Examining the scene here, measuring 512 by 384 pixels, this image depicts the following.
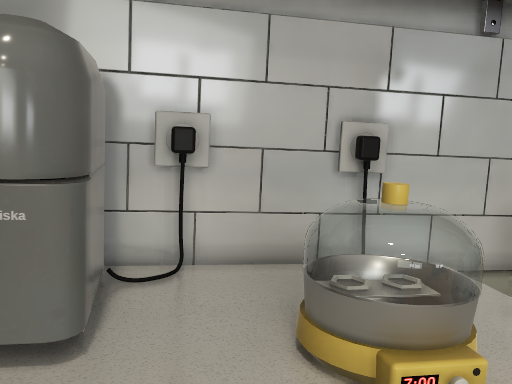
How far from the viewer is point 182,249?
752 millimetres

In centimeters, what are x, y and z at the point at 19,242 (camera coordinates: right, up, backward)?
(-20.0, -4.3, -41.3)

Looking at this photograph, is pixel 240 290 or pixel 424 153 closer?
pixel 240 290

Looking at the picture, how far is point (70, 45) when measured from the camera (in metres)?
0.440

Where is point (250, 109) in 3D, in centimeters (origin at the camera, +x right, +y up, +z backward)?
(-0.9, 13.1, -77.4)

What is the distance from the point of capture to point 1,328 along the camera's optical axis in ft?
1.376

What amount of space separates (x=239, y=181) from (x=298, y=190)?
10.1 centimetres

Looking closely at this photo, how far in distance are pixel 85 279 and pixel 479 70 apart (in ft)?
2.411

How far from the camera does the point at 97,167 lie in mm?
538

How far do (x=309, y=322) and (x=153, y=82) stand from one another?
0.445 metres

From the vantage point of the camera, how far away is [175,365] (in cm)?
45.6

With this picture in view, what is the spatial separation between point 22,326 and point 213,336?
0.190 m

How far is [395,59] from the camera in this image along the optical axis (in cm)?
81.4

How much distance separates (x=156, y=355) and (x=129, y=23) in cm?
48.5

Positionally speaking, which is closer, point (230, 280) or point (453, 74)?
point (230, 280)

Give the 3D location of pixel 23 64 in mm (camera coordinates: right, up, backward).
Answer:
(-191, 105, -401)

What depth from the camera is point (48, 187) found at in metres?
0.413

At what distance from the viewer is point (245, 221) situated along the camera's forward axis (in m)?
0.798

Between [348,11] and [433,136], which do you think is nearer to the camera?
[348,11]

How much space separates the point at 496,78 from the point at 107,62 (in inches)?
25.84

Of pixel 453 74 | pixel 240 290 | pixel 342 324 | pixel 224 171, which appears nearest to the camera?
pixel 342 324

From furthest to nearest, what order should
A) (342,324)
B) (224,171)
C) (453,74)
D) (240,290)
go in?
1. (453,74)
2. (224,171)
3. (240,290)
4. (342,324)

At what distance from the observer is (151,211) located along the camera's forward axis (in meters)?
0.768
